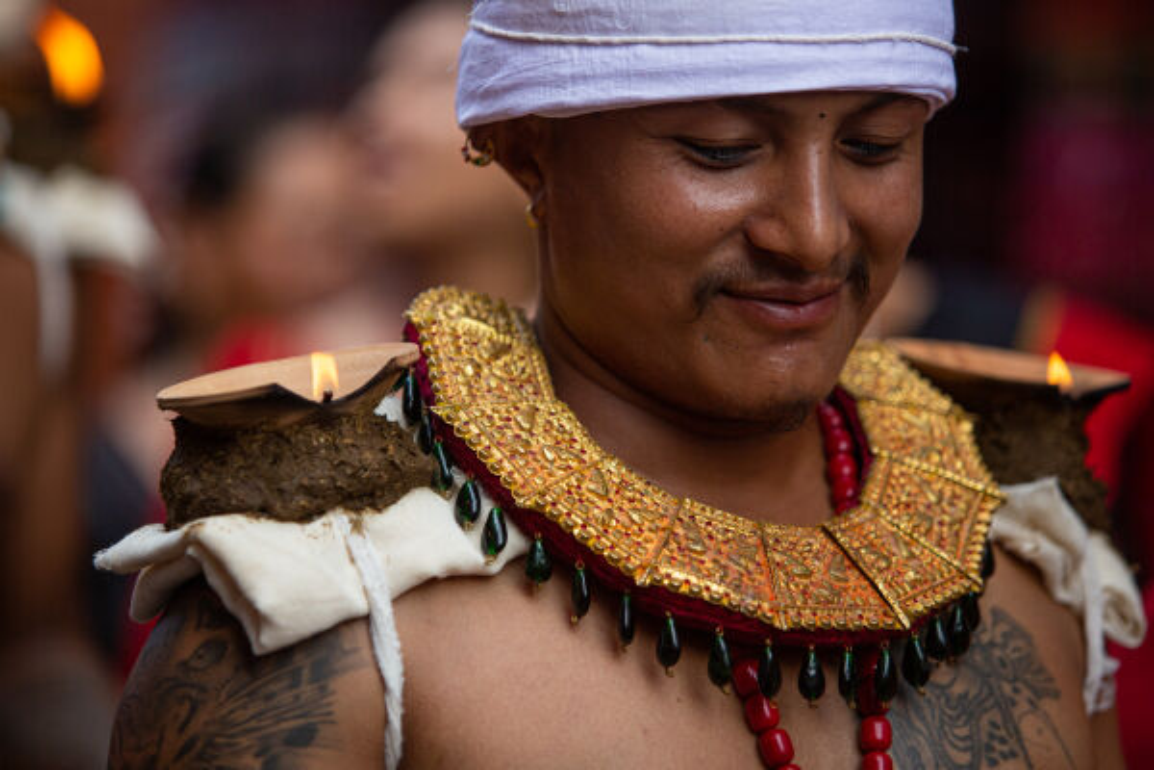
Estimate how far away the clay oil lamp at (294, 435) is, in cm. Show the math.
Edge pixels: (160, 498), (429, 459)
Physical size: about 34.5 cm
Size in pixels = sqrt((429 - 160)^2 + (498 - 459)^2) = 272 px
Focal length: about 1290 px
Distance from the camera = focal length * physical size / size in pixels = 1290 * 34.5 / 272 = 163.6 cm
